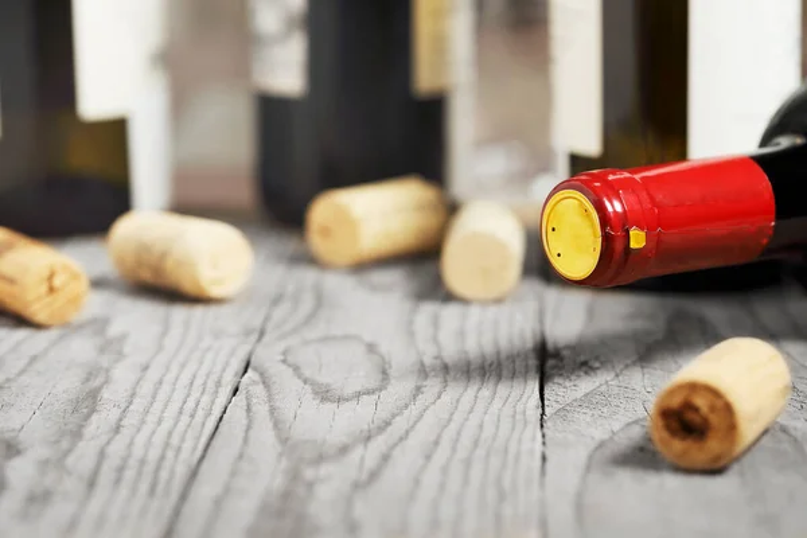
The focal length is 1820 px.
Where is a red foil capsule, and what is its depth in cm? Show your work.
Location: (659, 221)
Edge pixels: (544, 237), (775, 202)
Size in pixels = sqrt((775 - 544)^2 + (237 - 202)^2) = 234 px
True size ≈ 6.0 cm
Distance from the camera = focal length * true size / size in pixels = 1820 * 6.0 / 234 = 46.7 cm
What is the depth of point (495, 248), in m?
0.592
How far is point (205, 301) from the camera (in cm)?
60.3
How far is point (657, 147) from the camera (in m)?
0.586
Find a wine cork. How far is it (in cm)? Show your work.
Location: (720, 404)
Edge pixels: (663, 455), (779, 353)
Size in pixels = sqrt((779 - 663)^2 + (455 - 353)^2) = 154 px
True size ≈ 3.7 cm
Distance from the camera = focal length * true size / size in pixels = 1820 * 3.7 / 154 = 43.7 cm
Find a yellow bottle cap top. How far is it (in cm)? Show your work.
Location: (572, 234)
Edge pixels: (564, 190), (579, 279)
Size in pixels = sqrt((579 - 564)^2 + (279 - 190)^2) = 90 px
True size ≈ 2.3 cm
Distance from the camera = focal length * true size / size in pixels = 1820 * 2.3 / 90 = 46.5 cm
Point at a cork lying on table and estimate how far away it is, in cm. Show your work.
Location: (180, 253)
Edge pixels: (106, 238), (252, 268)
Size in pixels = sqrt((252 - 106)^2 + (268 - 238)^2) = 149 px
True size ≈ 4.9 cm
Distance from the camera = focal length * true size / size in pixels = 1820 * 4.9 / 149 = 59.9 cm
